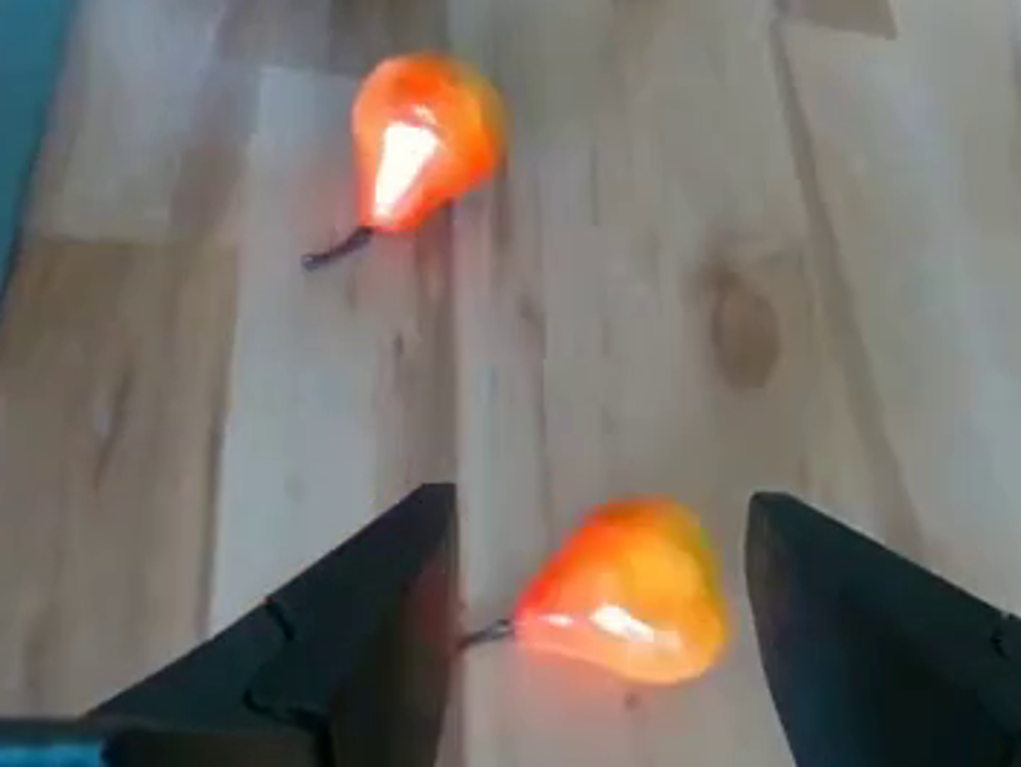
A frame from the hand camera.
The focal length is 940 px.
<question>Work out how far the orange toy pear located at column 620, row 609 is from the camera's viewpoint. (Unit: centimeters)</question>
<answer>15.4cm, roughly.</answer>
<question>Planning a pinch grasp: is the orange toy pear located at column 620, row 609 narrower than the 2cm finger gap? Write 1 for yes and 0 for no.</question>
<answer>0</answer>
